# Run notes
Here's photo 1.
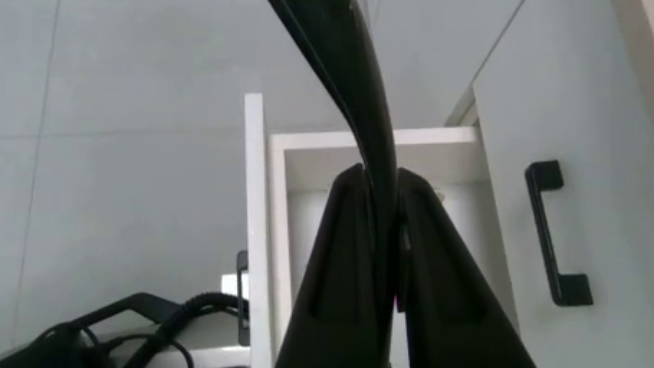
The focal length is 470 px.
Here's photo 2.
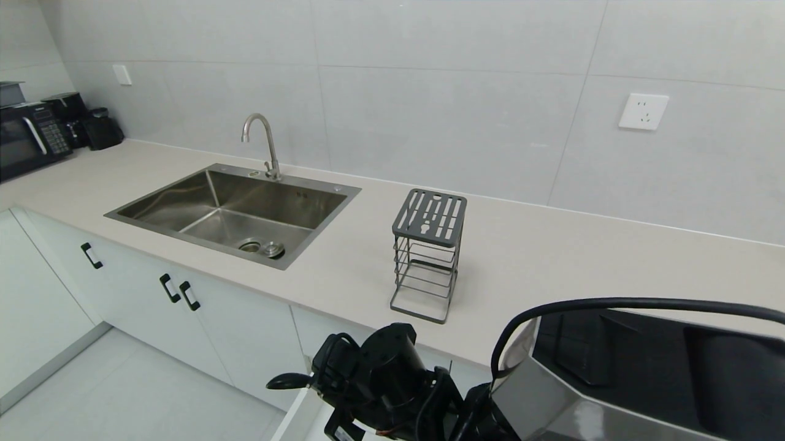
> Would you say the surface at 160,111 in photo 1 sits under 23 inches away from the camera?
no
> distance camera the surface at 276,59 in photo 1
approximately 41.4 inches
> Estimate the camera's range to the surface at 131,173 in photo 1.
approximately 38.4 inches
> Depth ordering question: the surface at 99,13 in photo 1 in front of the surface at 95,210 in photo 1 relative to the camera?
no
